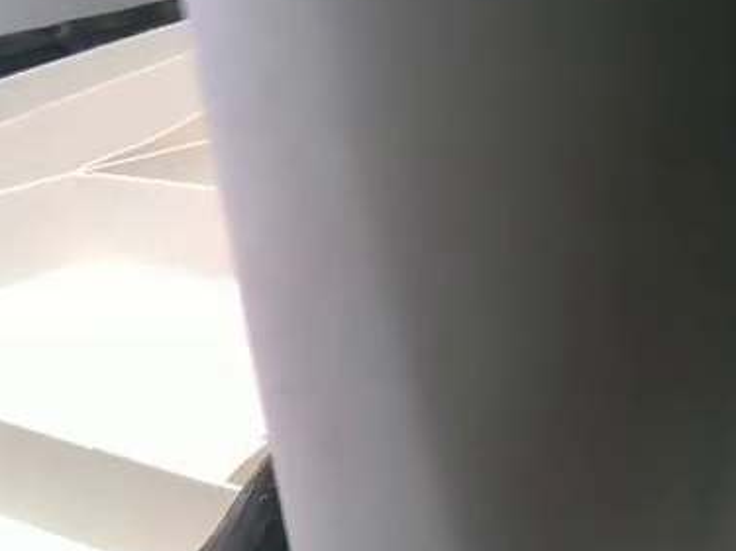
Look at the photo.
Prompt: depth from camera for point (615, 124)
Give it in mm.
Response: 43 mm

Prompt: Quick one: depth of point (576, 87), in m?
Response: 0.043 m

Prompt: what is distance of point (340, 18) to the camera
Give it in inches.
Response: 1.9 in

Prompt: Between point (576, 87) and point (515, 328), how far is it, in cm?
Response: 1.5 cm

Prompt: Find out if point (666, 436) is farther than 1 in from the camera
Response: yes

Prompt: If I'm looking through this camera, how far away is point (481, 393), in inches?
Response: 2.0 in

